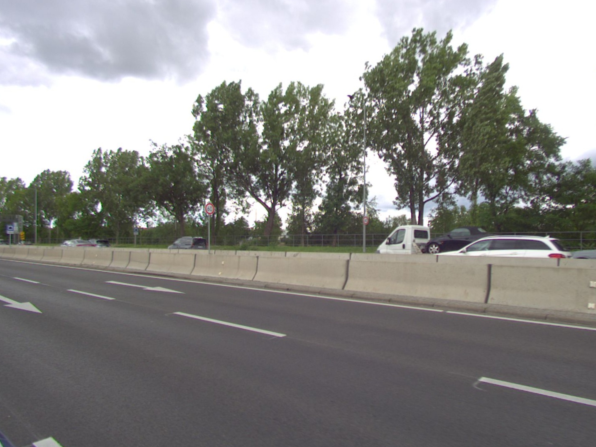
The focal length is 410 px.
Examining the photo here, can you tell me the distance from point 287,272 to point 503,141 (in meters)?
20.2

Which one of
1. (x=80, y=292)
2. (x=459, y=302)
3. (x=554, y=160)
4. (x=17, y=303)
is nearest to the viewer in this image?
(x=459, y=302)

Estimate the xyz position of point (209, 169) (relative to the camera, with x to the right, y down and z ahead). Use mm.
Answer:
(-10960, -6492, 52489)

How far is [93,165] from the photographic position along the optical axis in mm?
75033

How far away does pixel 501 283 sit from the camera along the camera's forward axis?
769 cm

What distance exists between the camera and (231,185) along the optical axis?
61123mm

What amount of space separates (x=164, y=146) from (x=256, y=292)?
41.5 meters

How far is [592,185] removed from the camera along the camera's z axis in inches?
1145

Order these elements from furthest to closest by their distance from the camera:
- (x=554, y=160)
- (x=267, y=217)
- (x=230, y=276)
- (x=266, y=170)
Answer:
(x=267, y=217) > (x=266, y=170) > (x=554, y=160) > (x=230, y=276)

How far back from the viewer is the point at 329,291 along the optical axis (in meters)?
9.99

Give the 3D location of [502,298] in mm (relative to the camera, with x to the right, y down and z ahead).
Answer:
(3824, 1372, 7506)

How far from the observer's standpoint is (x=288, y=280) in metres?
11.6

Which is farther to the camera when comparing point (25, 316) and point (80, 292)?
point (80, 292)

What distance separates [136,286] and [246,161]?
32.9 meters

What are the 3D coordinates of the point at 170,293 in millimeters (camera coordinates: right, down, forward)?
(-3365, 1798, 11191)

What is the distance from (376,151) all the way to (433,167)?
521 cm

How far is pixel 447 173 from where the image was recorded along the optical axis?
1369 inches

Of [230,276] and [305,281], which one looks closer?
[305,281]

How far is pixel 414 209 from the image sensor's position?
3554 cm

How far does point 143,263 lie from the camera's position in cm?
1790

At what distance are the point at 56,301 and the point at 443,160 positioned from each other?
102ft

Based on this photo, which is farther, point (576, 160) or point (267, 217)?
point (267, 217)

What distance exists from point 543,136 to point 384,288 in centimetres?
2661
